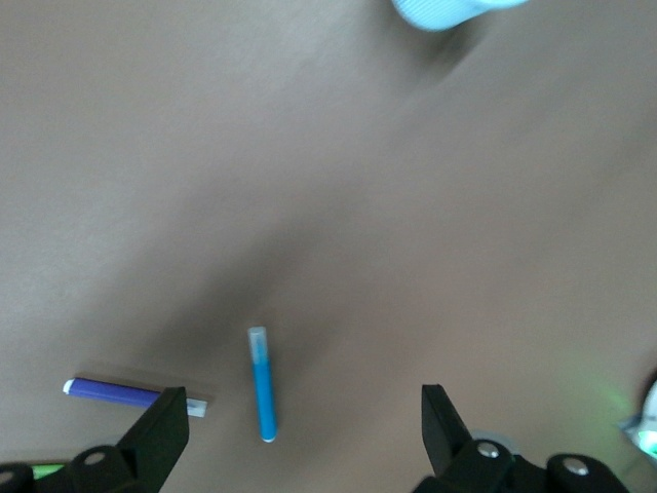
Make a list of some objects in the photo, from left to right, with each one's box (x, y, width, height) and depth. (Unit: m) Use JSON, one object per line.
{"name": "purple marker", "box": [63, 378, 144, 39], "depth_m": 0.375}
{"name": "light blue marker", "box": [248, 327, 29, 116], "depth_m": 0.384}

